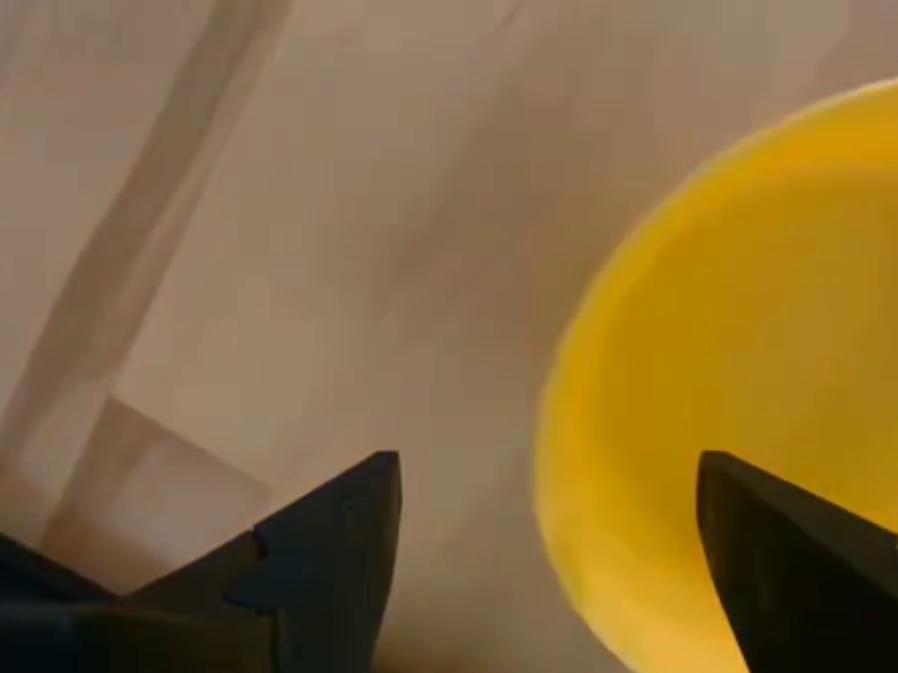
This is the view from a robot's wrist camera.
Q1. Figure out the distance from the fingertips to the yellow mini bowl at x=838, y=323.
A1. The gap is 82 millimetres.

